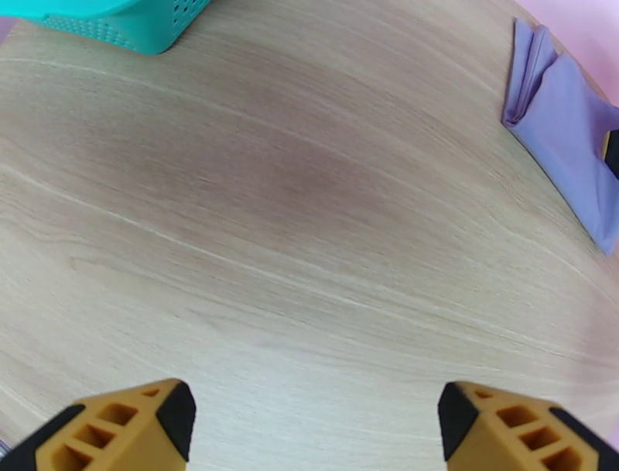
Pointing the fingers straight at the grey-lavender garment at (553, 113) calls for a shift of 236 mm right and 92 mm up.
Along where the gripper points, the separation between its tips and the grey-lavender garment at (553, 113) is 202 mm.
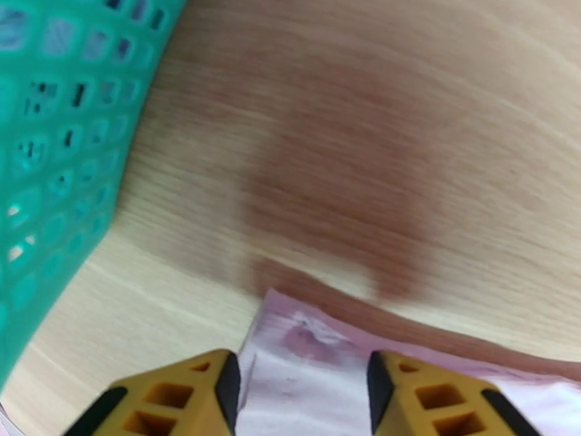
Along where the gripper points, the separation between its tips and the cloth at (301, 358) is 15 mm.
